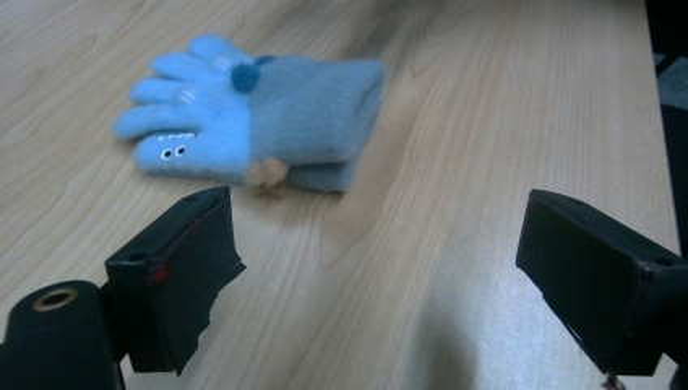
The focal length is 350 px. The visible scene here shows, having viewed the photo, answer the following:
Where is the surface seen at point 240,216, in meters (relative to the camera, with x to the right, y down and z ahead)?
(-0.045, 0.009, 0.153)

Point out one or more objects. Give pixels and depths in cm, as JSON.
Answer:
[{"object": "gloves", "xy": [260, 122], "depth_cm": 15.9}]

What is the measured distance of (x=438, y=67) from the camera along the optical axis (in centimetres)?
21.0

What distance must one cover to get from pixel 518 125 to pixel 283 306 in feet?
0.47

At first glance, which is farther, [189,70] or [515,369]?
[189,70]

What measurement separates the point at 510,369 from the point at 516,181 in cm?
8.1

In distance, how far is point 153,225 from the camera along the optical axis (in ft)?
0.24

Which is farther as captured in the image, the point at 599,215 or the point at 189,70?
the point at 189,70

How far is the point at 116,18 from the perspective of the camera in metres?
0.26

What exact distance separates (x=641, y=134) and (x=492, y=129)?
2.88 inches

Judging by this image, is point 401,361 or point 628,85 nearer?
point 401,361

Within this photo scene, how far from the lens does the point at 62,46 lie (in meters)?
0.24

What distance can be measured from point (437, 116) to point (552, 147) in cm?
5.8

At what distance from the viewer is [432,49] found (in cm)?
22.1

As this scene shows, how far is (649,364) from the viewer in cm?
6.4

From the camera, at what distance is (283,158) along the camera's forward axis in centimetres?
14.9

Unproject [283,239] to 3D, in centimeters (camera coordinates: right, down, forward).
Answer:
(-2.5, 1.8, 14.6)

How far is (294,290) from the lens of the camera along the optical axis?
13.3cm
